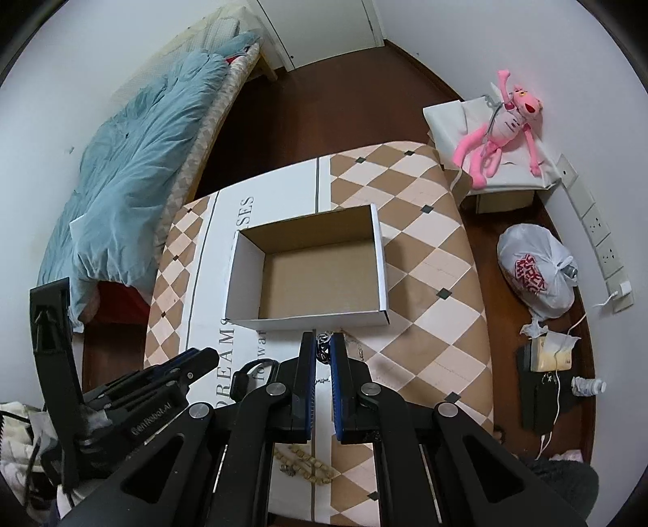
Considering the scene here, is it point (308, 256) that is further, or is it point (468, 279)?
point (308, 256)

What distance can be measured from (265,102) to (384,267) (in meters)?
1.90

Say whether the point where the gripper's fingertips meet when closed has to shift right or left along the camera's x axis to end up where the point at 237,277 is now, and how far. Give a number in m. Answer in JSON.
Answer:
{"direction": "left", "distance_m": 0.106}

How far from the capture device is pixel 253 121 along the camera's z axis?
1.43 meters

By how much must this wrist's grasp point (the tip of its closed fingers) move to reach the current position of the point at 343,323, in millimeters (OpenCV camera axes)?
(21, 14, 135)

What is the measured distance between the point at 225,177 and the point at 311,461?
137.6cm

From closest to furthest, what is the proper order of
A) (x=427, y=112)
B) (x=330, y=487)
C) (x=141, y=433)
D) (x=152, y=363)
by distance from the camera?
(x=141, y=433) → (x=330, y=487) → (x=152, y=363) → (x=427, y=112)

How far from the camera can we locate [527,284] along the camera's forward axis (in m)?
0.46

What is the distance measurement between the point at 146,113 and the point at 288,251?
1736 mm

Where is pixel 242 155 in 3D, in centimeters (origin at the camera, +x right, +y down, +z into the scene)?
(-46.3, -70.2, 127.9)

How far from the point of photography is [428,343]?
252 mm

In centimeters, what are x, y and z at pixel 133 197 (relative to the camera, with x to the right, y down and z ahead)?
(-44.9, -18.8, 44.8)

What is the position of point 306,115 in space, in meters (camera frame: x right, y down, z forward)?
(-0.095, -0.945, 1.251)

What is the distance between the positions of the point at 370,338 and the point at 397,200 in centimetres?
19.3

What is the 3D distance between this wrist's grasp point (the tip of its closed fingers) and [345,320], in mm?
127

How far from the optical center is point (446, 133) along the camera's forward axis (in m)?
0.65

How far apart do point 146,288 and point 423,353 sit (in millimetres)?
566

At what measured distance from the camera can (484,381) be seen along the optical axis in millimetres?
213

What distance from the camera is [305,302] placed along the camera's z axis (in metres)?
0.32

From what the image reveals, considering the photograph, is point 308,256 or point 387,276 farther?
point 308,256

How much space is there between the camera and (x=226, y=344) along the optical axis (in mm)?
335

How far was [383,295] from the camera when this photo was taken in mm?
218

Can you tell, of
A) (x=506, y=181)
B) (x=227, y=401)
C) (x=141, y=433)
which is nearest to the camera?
(x=141, y=433)

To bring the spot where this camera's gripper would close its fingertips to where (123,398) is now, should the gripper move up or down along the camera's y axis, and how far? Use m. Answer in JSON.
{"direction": "down", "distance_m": 0.046}

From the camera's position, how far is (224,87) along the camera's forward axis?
2.863ft

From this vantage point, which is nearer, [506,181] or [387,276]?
[387,276]

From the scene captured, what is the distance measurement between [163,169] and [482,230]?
38.32 inches
